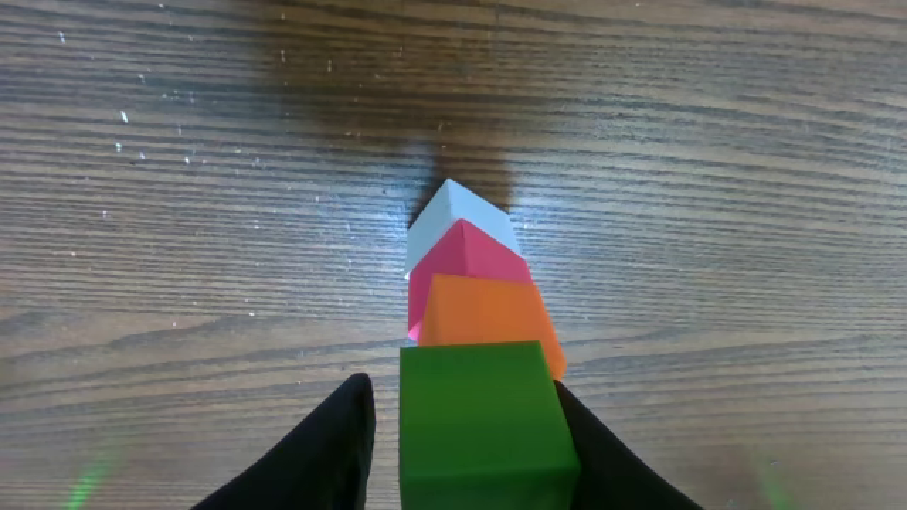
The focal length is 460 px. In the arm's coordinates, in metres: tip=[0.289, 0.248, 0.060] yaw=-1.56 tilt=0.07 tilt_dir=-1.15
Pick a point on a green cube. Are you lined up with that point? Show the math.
Green cube: pixel (489, 459)
Going straight down, the gripper lands at: (455, 223)
Offset right in the picture ≈ 0.006 m
Offset up in the picture ≈ 0.013 m, ignoring height (the point only appears below the landing spot because of the viewpoint)
Picture right, in the arm's axes = (cos(yaw), sin(yaw)) = (cos(-1.56), sin(-1.56)) = (0.011, -1.000)
Picture up, in the arm's axes = (-sin(yaw), cos(yaw)) = (1.000, 0.011)
Move = offset right × picture right + offset up × picture up = 0.006 × (0.011, -1.000) + 0.013 × (1.000, 0.011) = (0.013, -0.006) m
Goal = tip + move = (0.289, 0.248) + (0.013, -0.006) = (0.302, 0.242) m
Distance to move = √(0.013² + (-0.006)²) = 0.014 m
Lined up (within 0.02 m)? 0.014 < 0.02, so yes
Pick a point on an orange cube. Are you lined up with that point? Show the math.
Orange cube: pixel (483, 310)
Going straight down, the gripper lands at: (455, 223)
Offset right in the picture ≈ 0.007 m
Offset up in the picture ≈ 0.014 m, ignoring height (the point only appears below the landing spot because of the viewpoint)
Picture right, in the arm's axes = (cos(yaw), sin(yaw)) = (cos(-1.56), sin(-1.56)) = (0.011, -1.000)
Picture up, in the arm's axes = (-sin(yaw), cos(yaw)) = (1.000, 0.011)
Move = offset right × picture right + offset up × picture up = 0.007 × (0.011, -1.000) + 0.014 × (1.000, 0.011) = (0.014, -0.007) m
Goal = tip + move = (0.289, 0.248) + (0.014, -0.007) = (0.303, 0.241) m
Distance to move = √(0.014² + (-0.007)²) = 0.016 m
Lined up (within 0.02 m)? 0.016 < 0.02, so yes
